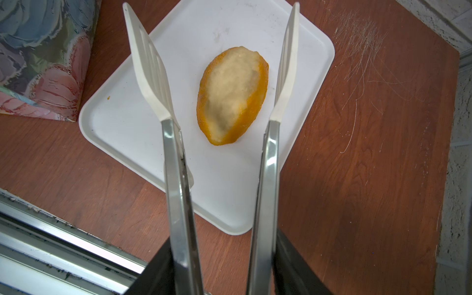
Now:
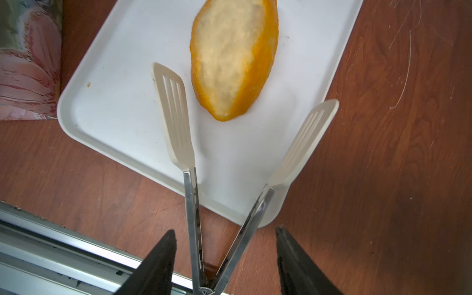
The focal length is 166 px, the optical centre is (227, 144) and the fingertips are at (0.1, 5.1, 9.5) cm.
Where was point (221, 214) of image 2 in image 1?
[209, 221]
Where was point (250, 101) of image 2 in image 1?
[239, 134]
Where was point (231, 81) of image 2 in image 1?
[228, 118]
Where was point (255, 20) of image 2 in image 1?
[252, 81]
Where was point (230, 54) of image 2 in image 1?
[231, 100]
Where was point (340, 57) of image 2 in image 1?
[309, 109]
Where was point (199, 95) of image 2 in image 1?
[201, 122]
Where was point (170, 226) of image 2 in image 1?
[163, 228]
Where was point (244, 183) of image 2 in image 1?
[228, 197]
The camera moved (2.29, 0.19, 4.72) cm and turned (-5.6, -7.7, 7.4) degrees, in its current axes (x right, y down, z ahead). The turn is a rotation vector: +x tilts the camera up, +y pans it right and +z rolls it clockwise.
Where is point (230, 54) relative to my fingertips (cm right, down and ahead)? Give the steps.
Match in image 1: (231, 100)
Lens distortion: small, but non-square pixels can throw off triangulation
Estimated depth ≈ 15.2 cm
Right of the camera ≈ 0.3 cm
Down from the camera ≈ -7.7 cm
Offset = (right, down, depth) − fingertips = (0.3, -7.7, 15.2) − (0.1, 5.1, 9.5) = (0.2, -12.8, 5.7) cm
Would closing now pinch that exact spot? no
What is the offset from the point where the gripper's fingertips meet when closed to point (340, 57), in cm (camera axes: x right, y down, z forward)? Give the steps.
Match in image 1: (309, 109)
Lens distortion: small, but non-square pixels can throw off triangulation
Estimated depth ≈ 21.4 cm
Right of the camera ≈ 14.6 cm
Down from the camera ≈ -10.5 cm
Offset = (right, down, depth) − fingertips = (14.6, -10.5, 21.4) − (0.1, 5.1, 9.5) = (14.5, -15.6, 11.9) cm
Would closing now pinch that exact spot? no
